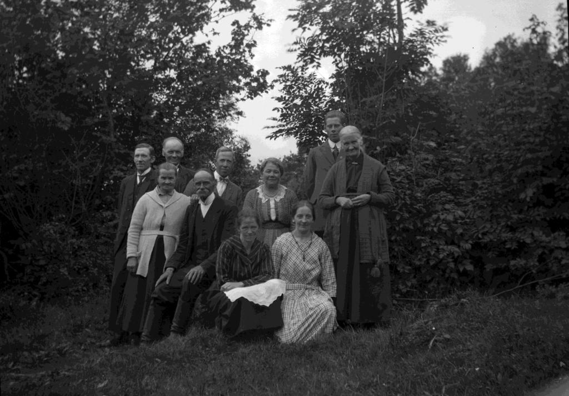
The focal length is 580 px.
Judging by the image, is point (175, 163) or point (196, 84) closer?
point (175, 163)

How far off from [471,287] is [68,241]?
5016mm

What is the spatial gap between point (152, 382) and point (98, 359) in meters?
0.87

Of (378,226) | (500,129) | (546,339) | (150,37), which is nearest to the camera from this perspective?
(546,339)

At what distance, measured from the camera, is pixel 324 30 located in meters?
7.59

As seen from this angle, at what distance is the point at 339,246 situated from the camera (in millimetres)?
5371

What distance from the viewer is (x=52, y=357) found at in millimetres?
4699

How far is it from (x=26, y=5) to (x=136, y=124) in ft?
6.93

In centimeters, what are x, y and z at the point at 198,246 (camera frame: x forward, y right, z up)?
(545, -81, -45)

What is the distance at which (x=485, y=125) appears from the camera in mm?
6844

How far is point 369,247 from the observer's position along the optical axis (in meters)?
5.25

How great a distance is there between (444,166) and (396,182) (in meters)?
0.85

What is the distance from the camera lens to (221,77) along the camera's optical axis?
27.3 feet

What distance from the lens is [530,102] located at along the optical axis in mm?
6531

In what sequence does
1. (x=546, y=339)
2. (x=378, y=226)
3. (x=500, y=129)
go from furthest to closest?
(x=500, y=129) > (x=378, y=226) > (x=546, y=339)

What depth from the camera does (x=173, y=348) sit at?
15.5ft

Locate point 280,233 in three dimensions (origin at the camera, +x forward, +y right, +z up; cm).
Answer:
(570, -4, -35)

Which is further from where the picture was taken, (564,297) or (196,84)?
(196,84)

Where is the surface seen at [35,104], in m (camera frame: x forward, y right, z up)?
(7.68, -3.30, 1.24)

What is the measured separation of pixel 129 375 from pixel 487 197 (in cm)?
443

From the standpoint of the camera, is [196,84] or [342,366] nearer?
[342,366]

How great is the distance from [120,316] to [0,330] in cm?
128

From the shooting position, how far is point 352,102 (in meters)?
7.64
